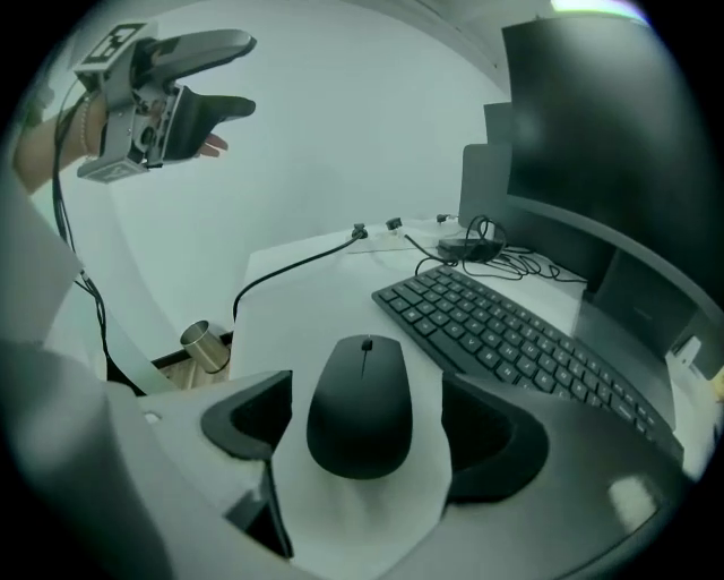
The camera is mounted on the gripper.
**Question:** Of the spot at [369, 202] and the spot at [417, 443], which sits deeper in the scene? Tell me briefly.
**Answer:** The spot at [369, 202], it's more distant.

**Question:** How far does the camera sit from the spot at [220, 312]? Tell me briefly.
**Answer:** Maybe 0.970 metres.

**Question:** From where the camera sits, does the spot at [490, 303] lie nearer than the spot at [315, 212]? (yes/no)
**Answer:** Yes

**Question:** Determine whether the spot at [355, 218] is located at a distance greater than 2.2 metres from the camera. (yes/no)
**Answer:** No

